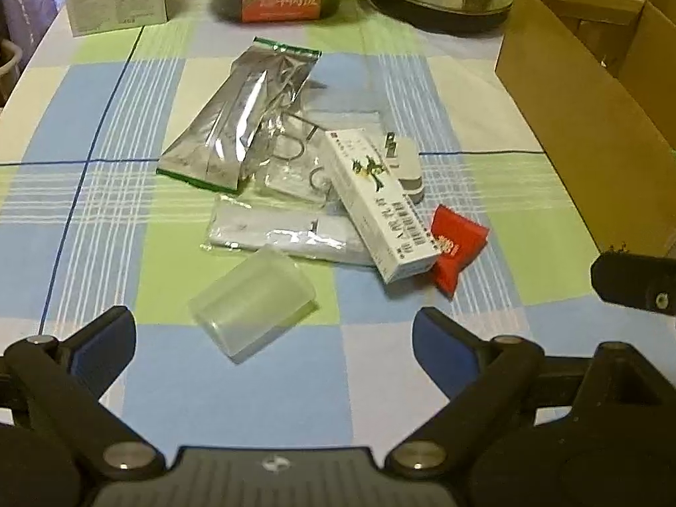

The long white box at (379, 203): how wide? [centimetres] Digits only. 4.6
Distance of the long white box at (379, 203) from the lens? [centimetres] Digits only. 34.9
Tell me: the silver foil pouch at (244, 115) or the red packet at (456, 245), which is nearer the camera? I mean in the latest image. red packet
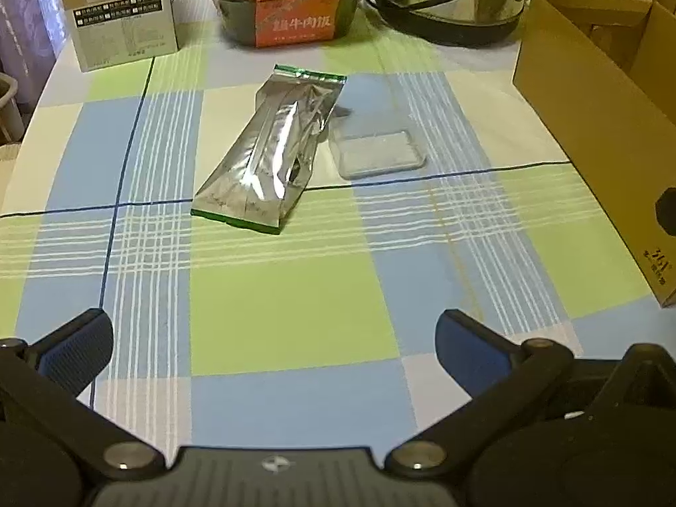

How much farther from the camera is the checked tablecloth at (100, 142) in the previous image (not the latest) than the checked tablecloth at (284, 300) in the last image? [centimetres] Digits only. 10.2
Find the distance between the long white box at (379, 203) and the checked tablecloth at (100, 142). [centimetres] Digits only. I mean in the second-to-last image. 28.5
